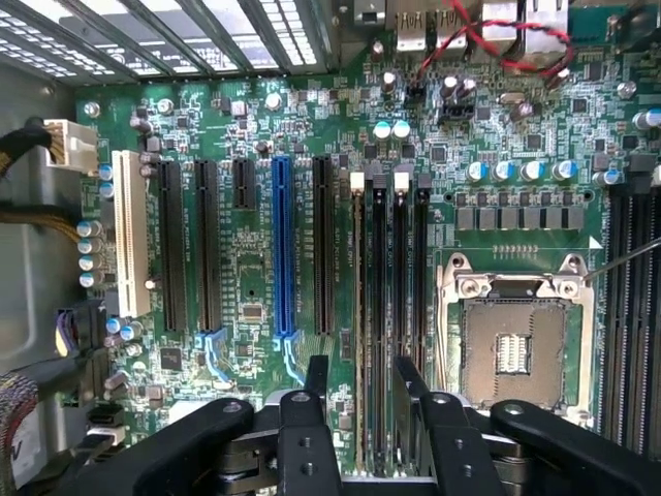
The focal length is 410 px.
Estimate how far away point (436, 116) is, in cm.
20.2
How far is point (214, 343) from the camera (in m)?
0.212
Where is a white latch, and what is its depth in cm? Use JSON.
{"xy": [358, 181], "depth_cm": 19.0}
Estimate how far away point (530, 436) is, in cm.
9.2
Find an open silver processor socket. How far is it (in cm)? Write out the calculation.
Position in the image: (513, 346)
Edge pixels: (438, 335), (593, 339)
Size in the image = sqrt((593 - 438)^2 + (339 - 335)^2) = 155 px
Actual size ≈ 7.7 cm
Distance = focal length * actual size / size in the image = 410 * 7.7 / 155 = 20.4 cm
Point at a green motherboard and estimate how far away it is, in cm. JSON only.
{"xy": [249, 280], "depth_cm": 21.9}
